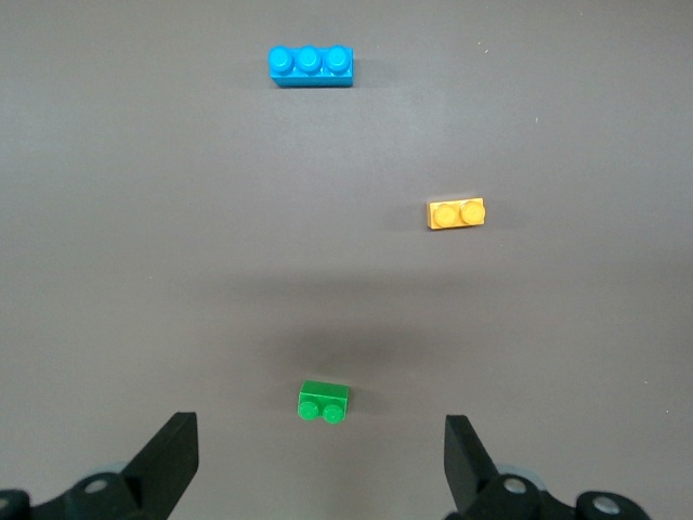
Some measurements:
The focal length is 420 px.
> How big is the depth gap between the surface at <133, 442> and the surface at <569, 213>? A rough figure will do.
0.08 meters.
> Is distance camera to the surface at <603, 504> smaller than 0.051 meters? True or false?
False.
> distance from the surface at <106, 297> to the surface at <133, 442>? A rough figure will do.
0.22 meters.
